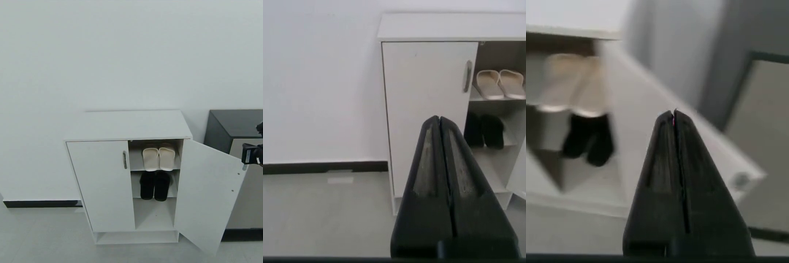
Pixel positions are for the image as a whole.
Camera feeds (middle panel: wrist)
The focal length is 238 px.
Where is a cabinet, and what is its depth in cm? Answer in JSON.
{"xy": [471, 29], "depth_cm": 54.8}
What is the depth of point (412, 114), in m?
0.616
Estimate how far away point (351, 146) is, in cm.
95.9
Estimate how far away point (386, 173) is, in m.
1.033
